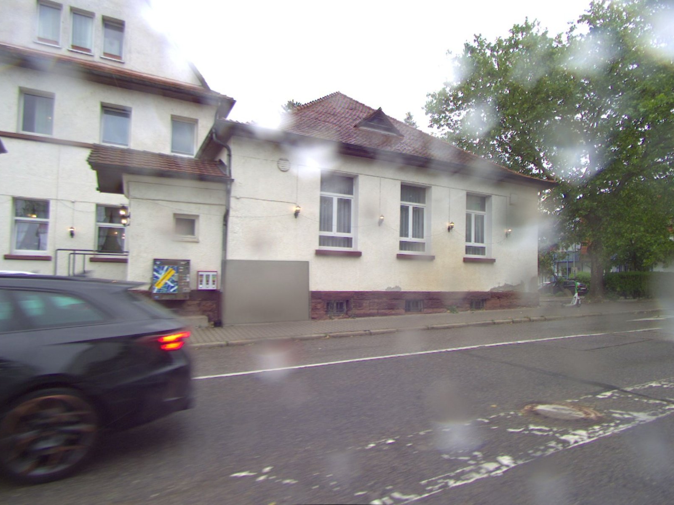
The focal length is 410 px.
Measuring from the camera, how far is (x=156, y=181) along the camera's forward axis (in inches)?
436

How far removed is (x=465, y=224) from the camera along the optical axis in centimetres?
1618

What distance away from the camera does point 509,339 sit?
868 centimetres

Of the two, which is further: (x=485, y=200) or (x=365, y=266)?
(x=485, y=200)

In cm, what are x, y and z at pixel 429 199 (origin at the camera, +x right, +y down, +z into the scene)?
(333, -183, 1489)

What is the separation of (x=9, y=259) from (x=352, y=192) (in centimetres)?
1120

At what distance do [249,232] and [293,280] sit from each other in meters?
1.82

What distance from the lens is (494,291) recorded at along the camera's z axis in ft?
53.4

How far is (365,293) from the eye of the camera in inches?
530

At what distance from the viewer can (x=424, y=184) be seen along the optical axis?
15064 millimetres

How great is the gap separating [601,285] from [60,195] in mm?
23125

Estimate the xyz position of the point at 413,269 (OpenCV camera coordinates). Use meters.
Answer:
(2.70, 0.59, 14.50)

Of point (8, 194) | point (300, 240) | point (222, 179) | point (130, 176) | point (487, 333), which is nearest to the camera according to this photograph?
point (487, 333)

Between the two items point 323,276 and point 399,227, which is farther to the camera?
point 399,227

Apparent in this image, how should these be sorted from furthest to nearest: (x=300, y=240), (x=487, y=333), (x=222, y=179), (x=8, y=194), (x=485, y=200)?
(x=485, y=200) → (x=8, y=194) → (x=300, y=240) → (x=222, y=179) → (x=487, y=333)

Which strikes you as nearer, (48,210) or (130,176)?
(130,176)

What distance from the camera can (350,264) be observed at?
1335 cm

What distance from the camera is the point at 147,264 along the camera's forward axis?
36.2 feet

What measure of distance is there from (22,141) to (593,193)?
873 inches

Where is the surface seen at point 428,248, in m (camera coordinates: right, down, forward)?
(3.27, -0.12, 14.85)

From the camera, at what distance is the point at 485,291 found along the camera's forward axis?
15976mm

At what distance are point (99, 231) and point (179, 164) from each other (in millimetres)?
5531

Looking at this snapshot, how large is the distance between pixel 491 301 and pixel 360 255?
6141mm
